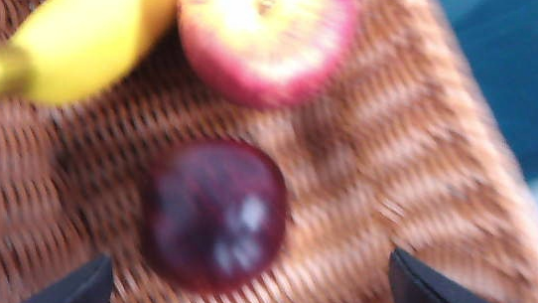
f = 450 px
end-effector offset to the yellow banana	left by 2.4 inches, up by 2.1 inches, forward by 2.5 inches
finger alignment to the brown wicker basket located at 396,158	right by 2.5 inches, up by 0.0 inches
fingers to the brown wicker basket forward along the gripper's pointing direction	3.2 inches
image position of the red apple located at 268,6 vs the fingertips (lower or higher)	higher
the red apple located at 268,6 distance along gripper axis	2.5 inches
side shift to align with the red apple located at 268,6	right by 0.2 inches
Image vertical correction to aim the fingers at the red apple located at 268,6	up
